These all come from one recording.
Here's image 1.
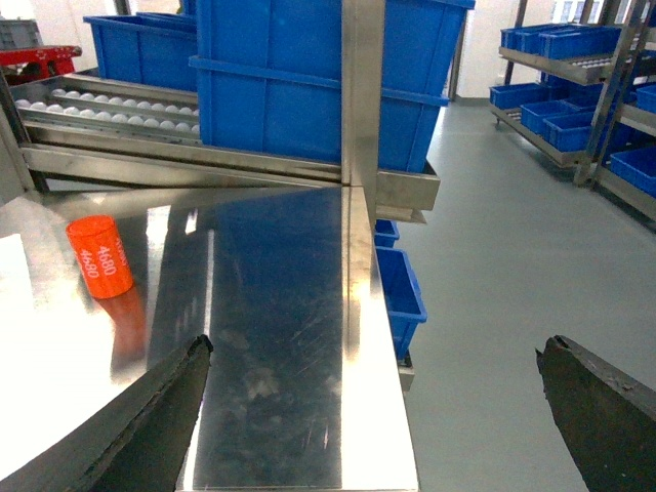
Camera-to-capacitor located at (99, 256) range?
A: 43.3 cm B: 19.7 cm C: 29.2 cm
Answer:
A
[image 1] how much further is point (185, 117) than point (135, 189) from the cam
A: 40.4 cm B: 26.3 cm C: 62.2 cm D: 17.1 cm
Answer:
B
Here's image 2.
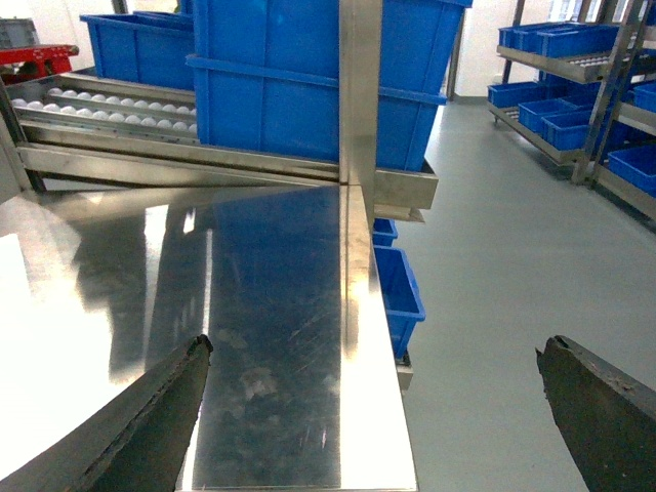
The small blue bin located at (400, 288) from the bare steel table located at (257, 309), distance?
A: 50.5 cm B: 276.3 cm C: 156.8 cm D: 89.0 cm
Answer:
D
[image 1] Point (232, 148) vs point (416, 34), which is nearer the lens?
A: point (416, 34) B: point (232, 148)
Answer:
A
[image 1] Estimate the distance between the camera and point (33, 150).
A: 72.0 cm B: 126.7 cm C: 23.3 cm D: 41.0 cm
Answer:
A
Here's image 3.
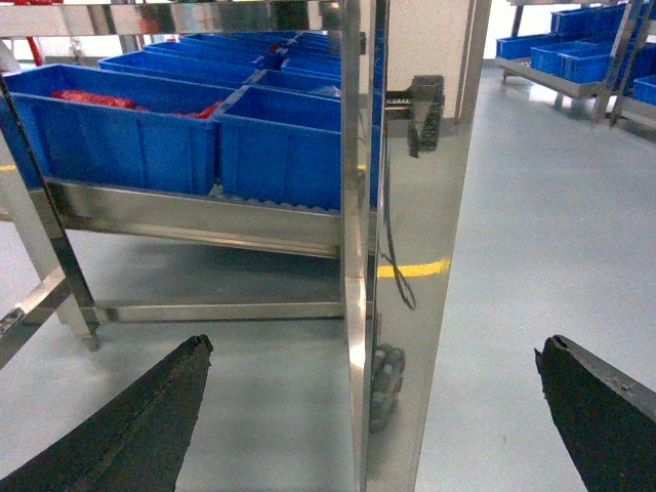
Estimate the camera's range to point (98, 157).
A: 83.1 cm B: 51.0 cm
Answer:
A
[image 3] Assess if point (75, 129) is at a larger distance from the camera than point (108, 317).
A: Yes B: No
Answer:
B
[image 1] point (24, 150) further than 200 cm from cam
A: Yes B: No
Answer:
B
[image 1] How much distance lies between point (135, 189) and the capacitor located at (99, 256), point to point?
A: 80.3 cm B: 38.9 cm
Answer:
B
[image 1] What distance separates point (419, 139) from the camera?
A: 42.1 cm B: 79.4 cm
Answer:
B
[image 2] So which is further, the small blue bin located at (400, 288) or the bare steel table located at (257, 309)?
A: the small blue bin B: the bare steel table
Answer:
A
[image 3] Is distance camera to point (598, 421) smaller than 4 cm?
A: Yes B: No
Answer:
B
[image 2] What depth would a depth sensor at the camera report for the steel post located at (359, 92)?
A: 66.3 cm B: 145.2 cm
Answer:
A
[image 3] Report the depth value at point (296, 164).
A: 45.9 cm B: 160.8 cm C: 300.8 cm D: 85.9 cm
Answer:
D
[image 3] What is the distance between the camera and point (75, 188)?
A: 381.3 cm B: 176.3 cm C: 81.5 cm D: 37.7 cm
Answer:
C
